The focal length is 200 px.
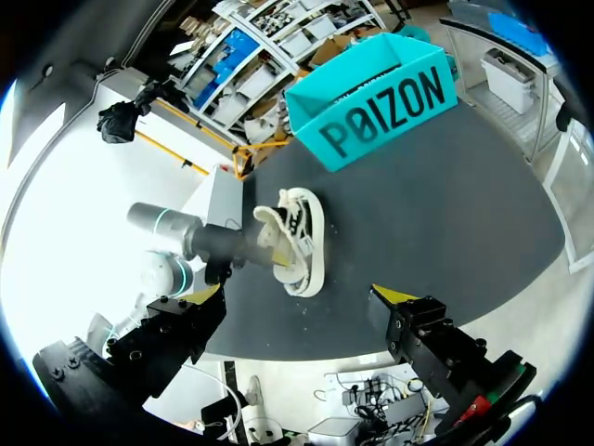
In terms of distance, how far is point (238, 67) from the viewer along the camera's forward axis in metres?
1.567

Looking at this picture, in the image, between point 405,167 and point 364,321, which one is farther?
point 405,167

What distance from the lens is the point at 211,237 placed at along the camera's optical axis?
0.344 m

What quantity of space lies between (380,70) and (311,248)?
59.2 cm

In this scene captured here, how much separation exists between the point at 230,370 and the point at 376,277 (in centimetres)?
174.7

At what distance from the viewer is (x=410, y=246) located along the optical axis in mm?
297

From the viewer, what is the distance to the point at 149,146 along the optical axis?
65.15 inches

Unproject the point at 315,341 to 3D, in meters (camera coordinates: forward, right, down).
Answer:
(0.339, 0.034, 0.241)

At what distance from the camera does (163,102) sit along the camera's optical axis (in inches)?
58.29

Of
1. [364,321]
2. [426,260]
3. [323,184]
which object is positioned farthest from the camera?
[323,184]

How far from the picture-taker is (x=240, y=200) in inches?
29.34

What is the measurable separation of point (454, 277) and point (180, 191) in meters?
2.264

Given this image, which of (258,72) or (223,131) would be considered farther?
(223,131)

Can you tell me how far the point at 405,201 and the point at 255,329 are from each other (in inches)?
18.34

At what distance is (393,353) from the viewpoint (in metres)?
0.074

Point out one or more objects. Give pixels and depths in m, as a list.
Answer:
- shoebox (380, 102): 0.318 m
- shoe (299, 243): 0.384 m

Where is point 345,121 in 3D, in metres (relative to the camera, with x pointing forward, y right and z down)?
(0.358, 0.097, -0.204)

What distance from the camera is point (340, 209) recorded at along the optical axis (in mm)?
429
